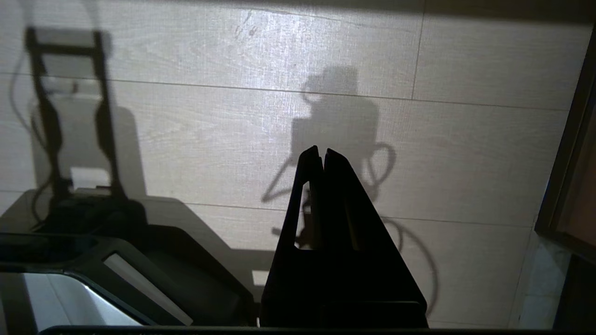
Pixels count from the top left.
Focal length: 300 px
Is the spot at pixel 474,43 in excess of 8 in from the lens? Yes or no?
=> yes
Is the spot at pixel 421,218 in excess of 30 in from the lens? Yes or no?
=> no
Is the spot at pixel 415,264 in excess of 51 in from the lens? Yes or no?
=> no
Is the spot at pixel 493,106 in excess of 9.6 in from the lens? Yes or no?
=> yes
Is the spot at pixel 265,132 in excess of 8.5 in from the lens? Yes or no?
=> yes
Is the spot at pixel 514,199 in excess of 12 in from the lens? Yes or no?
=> yes
